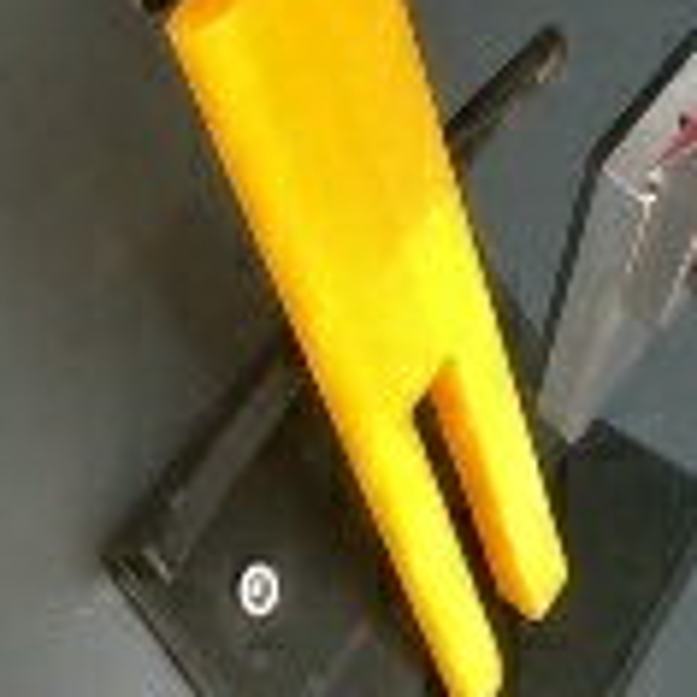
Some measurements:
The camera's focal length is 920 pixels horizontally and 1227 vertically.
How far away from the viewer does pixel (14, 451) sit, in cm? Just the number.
21.9

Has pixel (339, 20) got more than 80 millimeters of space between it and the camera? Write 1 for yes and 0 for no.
1

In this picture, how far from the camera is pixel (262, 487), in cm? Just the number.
23.3

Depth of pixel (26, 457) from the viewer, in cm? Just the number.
22.0

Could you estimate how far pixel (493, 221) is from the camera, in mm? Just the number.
275

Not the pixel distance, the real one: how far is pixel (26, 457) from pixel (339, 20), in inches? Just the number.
4.6

